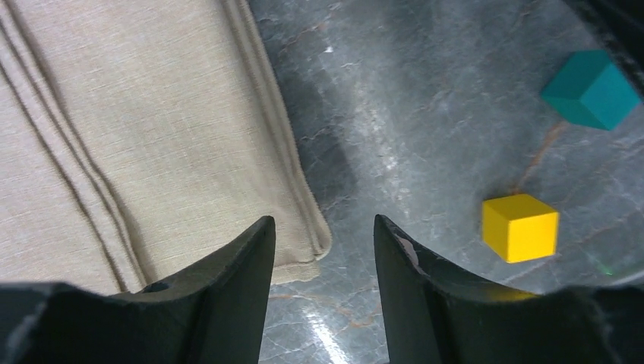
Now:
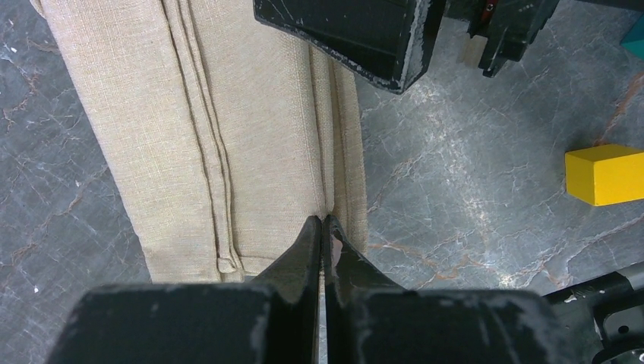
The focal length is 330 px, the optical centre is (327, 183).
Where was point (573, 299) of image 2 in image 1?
hidden
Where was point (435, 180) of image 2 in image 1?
[351, 227]
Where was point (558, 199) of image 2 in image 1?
[474, 246]
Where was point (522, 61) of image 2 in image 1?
[446, 105]
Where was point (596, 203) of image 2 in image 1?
[508, 260]
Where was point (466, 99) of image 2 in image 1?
[386, 142]
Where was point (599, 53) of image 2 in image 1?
[520, 102]
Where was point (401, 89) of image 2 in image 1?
moved
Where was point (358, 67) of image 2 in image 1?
moved
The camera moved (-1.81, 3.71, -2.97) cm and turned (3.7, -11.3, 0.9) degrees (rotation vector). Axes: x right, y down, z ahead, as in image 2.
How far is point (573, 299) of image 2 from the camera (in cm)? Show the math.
Same point in image 1: hidden, so can't triangulate
Depth by eye ≈ 21.4 cm
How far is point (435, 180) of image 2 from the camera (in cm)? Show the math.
Same point in image 1: (351, 227)
Lens distortion: small
With the camera's turn undone = (351, 227) rotated by (-3.7, 11.3, -0.9) degrees = (420, 250)
Shift in y = 250 - 180 = 70 px
Pixels from centre = 250 - 183 = 67 px
Depth = (focal length × move down - pixels from centre × move ahead) / shift = (330 × 3.71 - 67 × (-2.97)) / 70 = (1224.3 - (-198.99)) / 70 = 1423.29 / 70 = 20.3 cm
